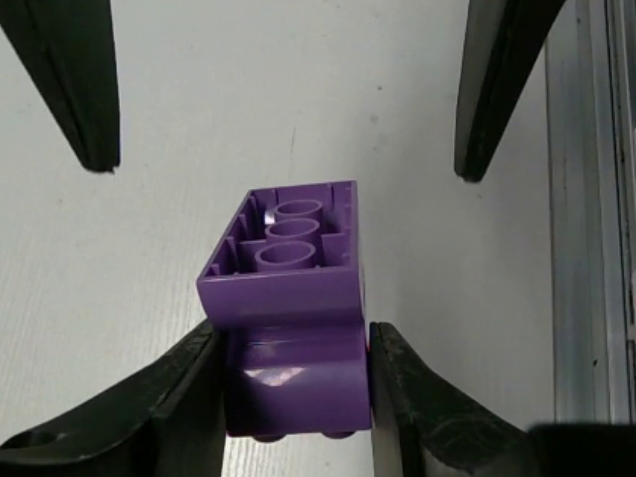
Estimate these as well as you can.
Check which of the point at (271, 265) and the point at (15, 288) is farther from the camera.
My answer is the point at (15, 288).

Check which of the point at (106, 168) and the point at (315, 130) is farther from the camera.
My answer is the point at (315, 130).

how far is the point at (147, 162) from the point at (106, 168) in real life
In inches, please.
They're about 9.7 inches apart.

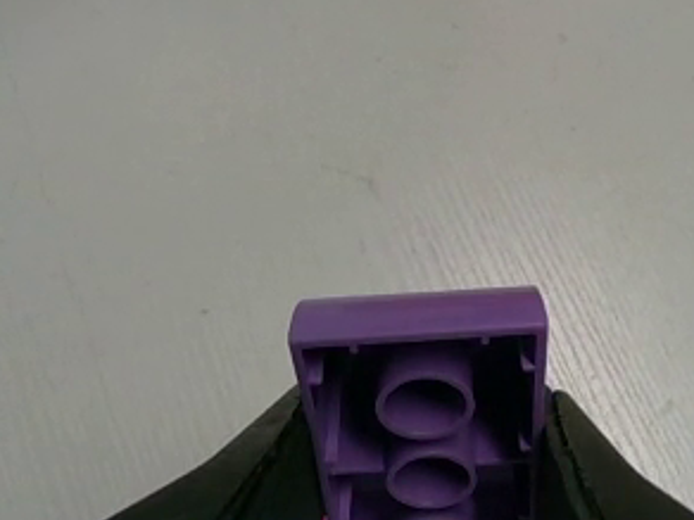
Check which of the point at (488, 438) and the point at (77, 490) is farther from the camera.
My answer is the point at (77, 490).

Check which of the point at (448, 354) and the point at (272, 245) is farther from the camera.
My answer is the point at (272, 245).

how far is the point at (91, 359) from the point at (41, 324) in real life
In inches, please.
They're about 0.9 inches apart.

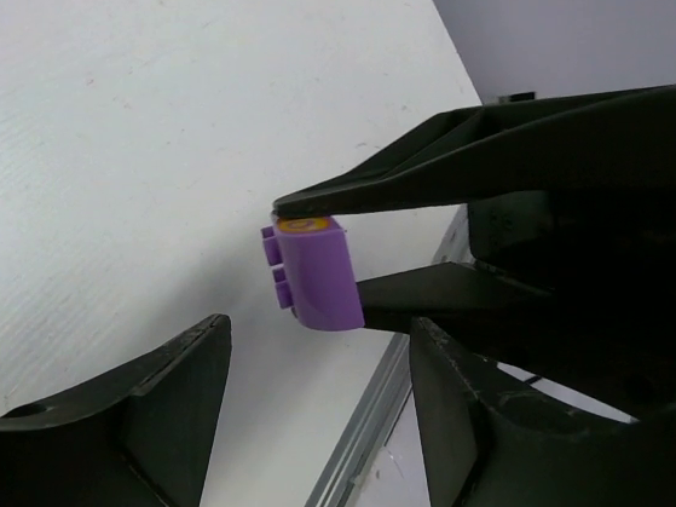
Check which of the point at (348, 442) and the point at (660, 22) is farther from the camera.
My answer is the point at (660, 22).

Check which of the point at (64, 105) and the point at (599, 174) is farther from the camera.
My answer is the point at (64, 105).

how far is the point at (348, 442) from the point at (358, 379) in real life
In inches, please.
They're about 2.0 inches apart.

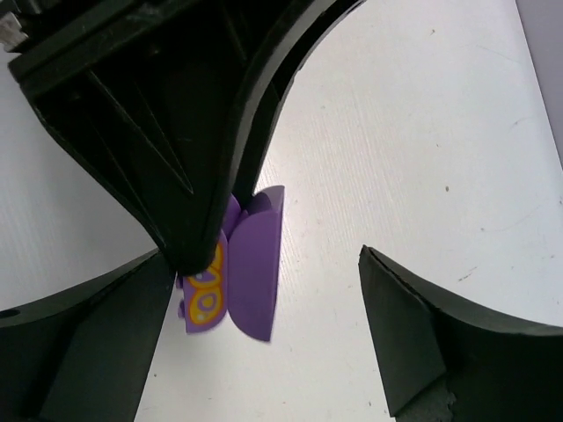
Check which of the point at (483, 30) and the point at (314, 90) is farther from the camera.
My answer is the point at (483, 30).

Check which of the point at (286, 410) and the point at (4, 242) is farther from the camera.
My answer is the point at (286, 410).

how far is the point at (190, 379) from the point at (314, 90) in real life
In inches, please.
They're about 12.6 inches apart.

